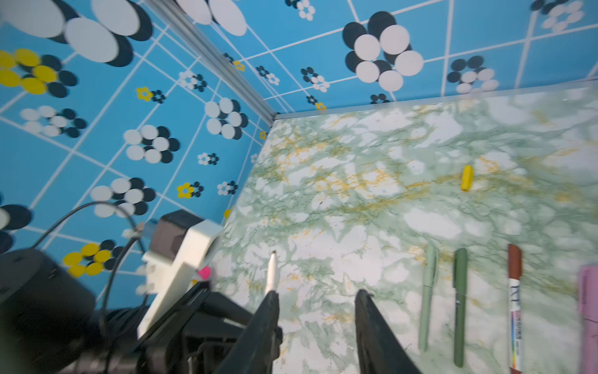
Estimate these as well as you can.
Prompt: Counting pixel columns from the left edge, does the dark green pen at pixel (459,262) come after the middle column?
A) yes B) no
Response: A)

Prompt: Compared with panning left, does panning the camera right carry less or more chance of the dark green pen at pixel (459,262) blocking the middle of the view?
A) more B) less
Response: A)

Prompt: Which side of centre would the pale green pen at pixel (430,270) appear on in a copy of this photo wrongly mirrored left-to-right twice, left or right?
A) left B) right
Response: B)

